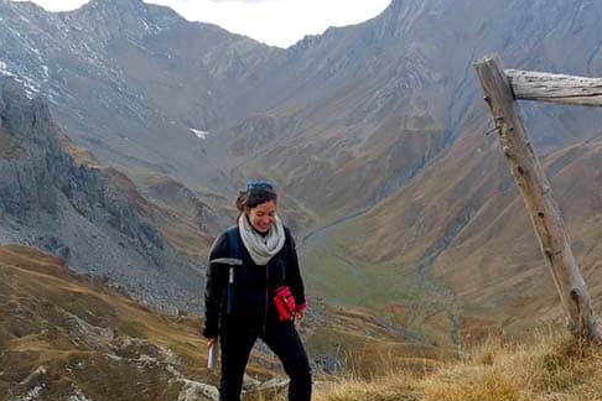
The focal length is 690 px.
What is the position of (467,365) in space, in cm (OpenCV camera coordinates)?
(204, 203, 840)

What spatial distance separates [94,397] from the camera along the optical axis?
990 inches

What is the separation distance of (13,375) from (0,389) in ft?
6.14

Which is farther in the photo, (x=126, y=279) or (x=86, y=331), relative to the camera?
(x=126, y=279)

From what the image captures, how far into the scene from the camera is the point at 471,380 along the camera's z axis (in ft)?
23.0

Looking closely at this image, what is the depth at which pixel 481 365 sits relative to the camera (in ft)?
26.4

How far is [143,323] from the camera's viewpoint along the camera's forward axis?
4630 cm

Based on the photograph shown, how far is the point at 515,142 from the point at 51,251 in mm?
70891

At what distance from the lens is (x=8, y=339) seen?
30.8m

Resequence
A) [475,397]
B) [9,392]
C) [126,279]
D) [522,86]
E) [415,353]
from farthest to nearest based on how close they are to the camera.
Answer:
1. [126,279]
2. [415,353]
3. [9,392]
4. [522,86]
5. [475,397]

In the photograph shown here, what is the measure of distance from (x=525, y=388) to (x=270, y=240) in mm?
2784

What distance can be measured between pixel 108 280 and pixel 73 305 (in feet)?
89.6

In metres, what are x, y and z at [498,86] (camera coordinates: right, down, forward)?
(2.30, -1.34, 8.01)

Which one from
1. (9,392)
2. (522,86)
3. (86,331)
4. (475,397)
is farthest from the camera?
(86,331)

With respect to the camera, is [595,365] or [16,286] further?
[16,286]

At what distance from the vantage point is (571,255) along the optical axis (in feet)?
25.4

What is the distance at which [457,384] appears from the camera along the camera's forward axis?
699cm

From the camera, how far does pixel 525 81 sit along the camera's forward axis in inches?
311

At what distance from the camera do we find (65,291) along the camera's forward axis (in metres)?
44.7

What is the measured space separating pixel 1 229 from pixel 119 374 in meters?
49.3

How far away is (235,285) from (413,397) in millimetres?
2732

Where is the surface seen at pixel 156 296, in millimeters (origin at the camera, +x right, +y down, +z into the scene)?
(-16204, 10785, 76905)

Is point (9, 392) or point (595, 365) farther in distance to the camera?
point (9, 392)
